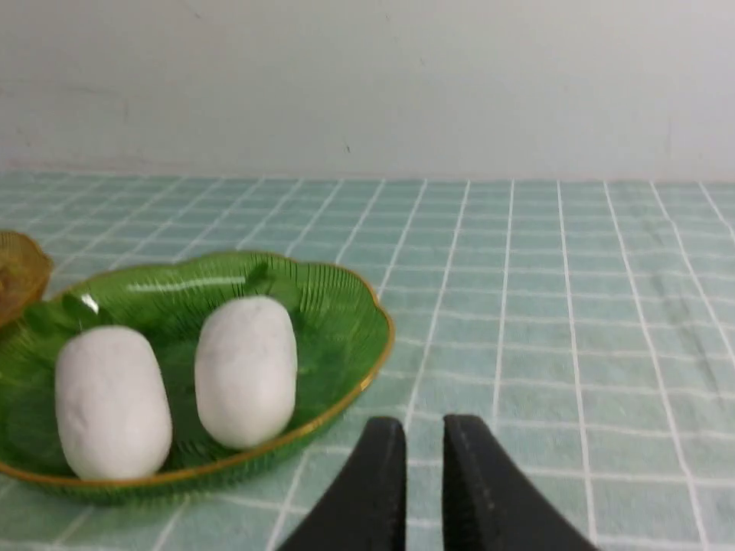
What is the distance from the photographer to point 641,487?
1.109 ft

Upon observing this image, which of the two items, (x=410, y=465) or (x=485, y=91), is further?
(x=485, y=91)

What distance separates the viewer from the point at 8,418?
1.348ft

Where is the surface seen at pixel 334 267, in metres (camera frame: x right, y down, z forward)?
(-0.024, -0.006, 0.509)

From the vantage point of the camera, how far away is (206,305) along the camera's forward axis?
1.687 feet

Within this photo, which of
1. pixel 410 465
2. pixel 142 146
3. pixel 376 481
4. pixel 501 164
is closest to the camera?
pixel 376 481

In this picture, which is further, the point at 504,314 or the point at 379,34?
the point at 379,34

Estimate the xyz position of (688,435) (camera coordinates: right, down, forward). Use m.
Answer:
(0.176, 0.088, 0.372)

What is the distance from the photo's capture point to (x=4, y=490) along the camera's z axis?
0.364 m

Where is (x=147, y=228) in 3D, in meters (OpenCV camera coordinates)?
(-0.223, -0.048, 0.720)

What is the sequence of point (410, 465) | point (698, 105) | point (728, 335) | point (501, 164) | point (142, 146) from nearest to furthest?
1. point (410, 465)
2. point (728, 335)
3. point (698, 105)
4. point (501, 164)
5. point (142, 146)

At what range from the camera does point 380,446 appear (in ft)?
0.332

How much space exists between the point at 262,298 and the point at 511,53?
1.498 ft

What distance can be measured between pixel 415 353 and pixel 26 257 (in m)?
0.338

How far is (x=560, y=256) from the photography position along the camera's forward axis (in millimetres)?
609

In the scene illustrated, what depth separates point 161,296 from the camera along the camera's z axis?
0.510 meters

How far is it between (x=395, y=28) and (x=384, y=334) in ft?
1.506

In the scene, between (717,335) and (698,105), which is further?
(698,105)

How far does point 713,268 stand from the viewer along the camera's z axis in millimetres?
571

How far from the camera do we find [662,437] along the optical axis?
1.221 ft

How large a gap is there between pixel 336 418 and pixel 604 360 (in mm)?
193

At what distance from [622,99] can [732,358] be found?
1.302ft

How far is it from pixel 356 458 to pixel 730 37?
75.4 cm
